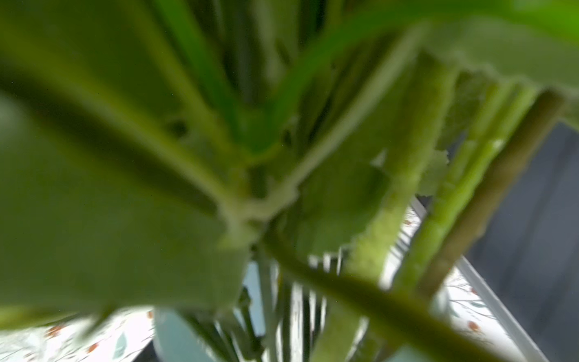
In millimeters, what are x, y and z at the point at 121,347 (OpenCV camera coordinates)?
(-159, 147, 281)

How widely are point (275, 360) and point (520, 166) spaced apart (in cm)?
7.3

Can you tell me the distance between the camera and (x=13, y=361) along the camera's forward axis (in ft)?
0.88

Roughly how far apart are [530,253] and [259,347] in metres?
0.42

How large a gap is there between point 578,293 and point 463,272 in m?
0.12

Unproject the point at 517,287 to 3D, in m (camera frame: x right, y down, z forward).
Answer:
(0.306, 0.132, 0.364)

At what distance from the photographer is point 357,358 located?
0.233 feet

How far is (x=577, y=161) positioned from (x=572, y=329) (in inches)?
6.77

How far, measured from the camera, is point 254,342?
77mm

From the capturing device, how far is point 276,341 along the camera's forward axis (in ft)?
0.26

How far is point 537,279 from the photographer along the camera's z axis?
0.34 m

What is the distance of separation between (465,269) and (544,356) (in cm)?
10.9

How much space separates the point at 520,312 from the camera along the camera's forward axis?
0.36 meters

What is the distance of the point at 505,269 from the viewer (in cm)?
38.2

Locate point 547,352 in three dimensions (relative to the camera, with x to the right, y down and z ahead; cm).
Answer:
(30.7, 18.9, 32.7)

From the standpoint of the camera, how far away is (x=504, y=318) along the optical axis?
33.0cm

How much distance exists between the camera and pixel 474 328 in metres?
0.31
